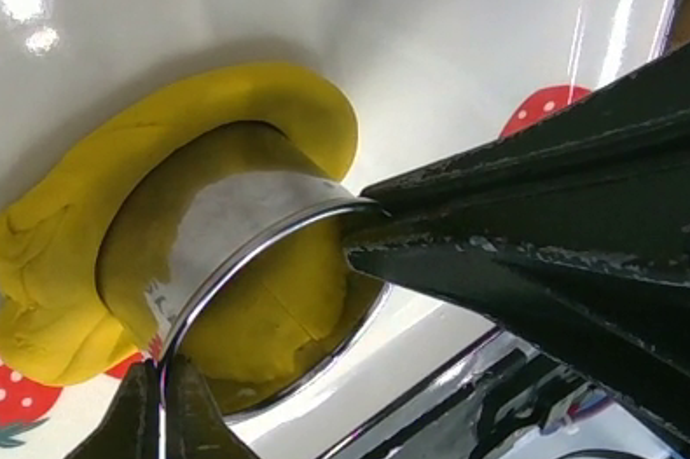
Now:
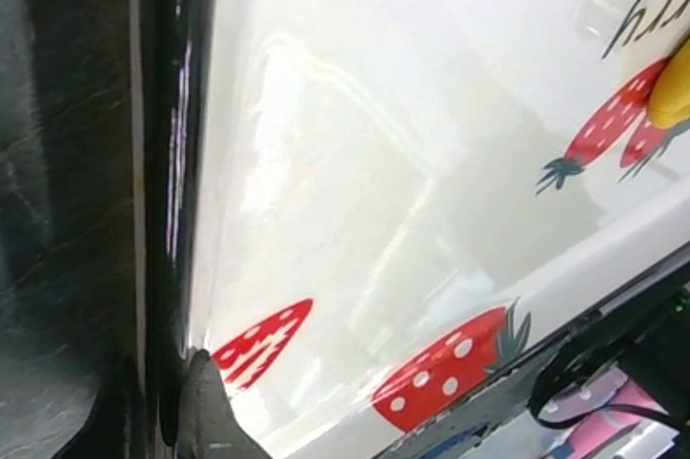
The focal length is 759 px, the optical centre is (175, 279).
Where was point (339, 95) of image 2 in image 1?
out of view
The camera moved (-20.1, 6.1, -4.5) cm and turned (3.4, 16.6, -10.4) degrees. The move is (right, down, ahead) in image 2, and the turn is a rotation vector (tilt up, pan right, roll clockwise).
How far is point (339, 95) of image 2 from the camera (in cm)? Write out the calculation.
In image 1: out of view, so can't triangulate
Depth by eye ≈ 11.9 cm
